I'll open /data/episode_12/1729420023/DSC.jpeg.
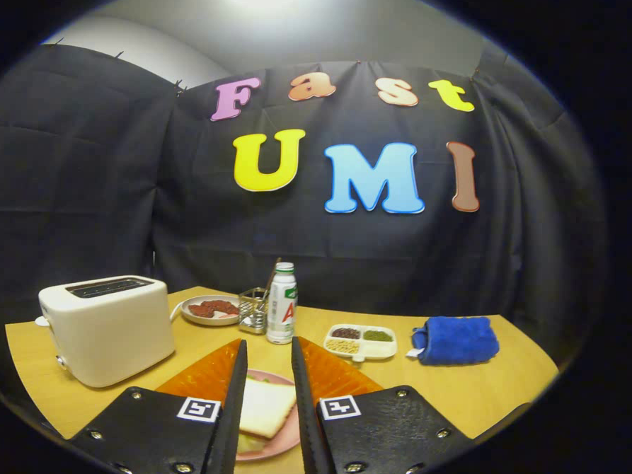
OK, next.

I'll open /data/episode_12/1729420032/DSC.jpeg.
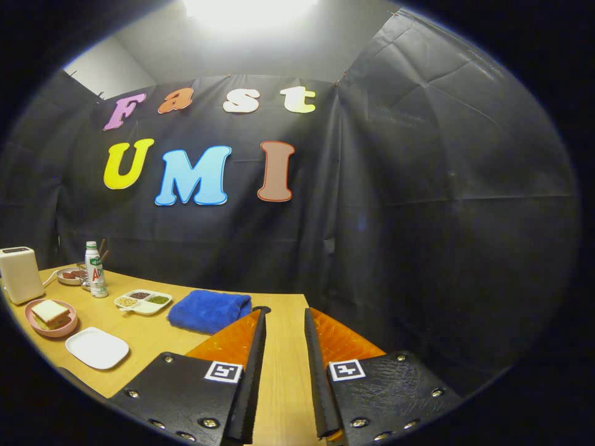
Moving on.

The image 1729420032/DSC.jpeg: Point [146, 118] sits 81.7 cm from the camera.
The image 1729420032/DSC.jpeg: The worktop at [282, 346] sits 36.3 cm from the camera.
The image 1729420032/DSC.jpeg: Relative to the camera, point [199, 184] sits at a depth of 83.8 cm.
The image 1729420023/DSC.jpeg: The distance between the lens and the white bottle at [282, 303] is 45.8 cm.
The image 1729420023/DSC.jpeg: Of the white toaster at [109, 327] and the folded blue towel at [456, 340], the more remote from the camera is the folded blue towel.
